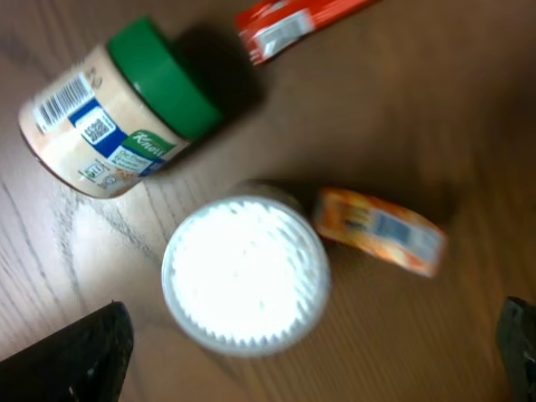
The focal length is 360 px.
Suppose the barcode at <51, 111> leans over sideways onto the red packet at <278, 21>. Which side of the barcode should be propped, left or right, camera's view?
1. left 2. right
2
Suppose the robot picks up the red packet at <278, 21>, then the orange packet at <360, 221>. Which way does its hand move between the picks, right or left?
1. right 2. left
1
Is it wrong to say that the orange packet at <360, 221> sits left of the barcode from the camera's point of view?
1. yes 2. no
1
